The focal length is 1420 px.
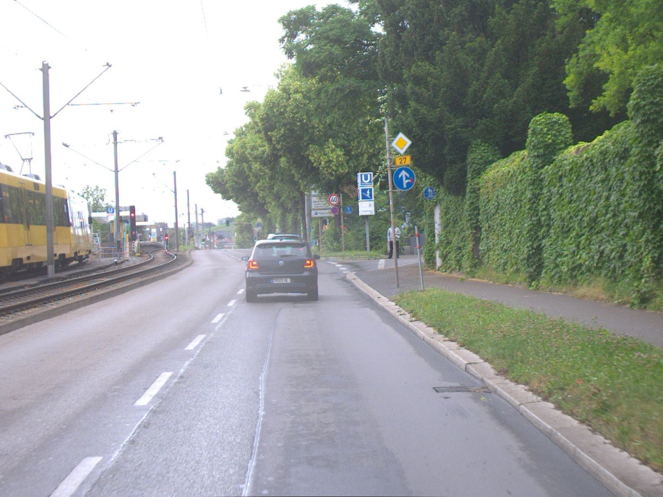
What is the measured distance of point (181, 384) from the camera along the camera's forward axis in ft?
48.4

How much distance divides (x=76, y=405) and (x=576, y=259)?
15.7 meters

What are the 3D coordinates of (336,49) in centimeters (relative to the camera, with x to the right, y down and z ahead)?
(17, -701, 5017)

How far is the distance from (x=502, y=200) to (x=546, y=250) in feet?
21.5

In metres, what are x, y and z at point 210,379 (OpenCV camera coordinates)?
(-1.30, 1.40, 15.24)

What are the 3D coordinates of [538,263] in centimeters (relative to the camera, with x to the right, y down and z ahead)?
(434, 32, 2985)

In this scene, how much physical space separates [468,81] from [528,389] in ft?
86.5

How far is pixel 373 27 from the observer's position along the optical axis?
50.1 m

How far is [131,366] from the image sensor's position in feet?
55.6

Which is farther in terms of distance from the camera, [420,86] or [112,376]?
[420,86]

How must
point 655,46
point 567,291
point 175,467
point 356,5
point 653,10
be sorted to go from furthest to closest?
point 356,5 > point 655,46 > point 653,10 > point 567,291 > point 175,467

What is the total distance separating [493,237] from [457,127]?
3.11 m

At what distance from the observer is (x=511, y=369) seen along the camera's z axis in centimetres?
1442

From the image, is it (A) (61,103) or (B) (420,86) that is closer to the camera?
(B) (420,86)

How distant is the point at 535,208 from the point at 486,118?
24.1 ft

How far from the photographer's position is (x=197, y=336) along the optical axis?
21.8m

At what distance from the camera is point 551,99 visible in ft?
128

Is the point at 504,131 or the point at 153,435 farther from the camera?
the point at 504,131

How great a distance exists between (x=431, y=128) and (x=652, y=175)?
55.7 ft

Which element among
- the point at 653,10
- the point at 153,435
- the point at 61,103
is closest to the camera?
the point at 153,435

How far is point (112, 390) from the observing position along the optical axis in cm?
1438

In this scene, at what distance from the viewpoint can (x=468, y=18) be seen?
4008 cm

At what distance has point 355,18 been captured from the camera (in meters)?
50.7
